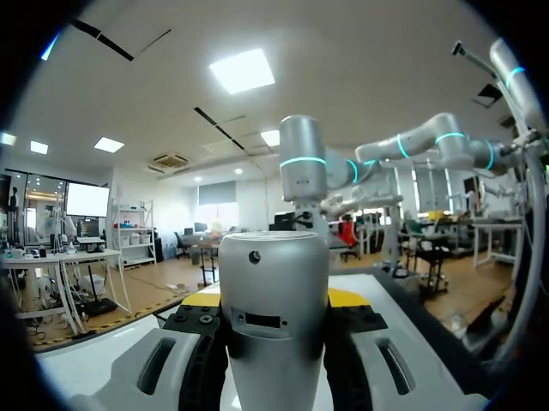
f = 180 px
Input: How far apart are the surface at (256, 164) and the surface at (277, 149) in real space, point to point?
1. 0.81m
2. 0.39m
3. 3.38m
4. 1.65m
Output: 1
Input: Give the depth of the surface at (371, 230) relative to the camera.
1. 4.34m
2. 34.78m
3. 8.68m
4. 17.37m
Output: 1
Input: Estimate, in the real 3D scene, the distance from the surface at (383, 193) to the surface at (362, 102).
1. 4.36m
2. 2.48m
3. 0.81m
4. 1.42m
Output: 4
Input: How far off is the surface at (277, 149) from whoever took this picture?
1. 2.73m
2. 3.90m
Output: 2
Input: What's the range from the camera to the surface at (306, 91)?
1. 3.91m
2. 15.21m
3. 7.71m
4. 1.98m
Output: 4
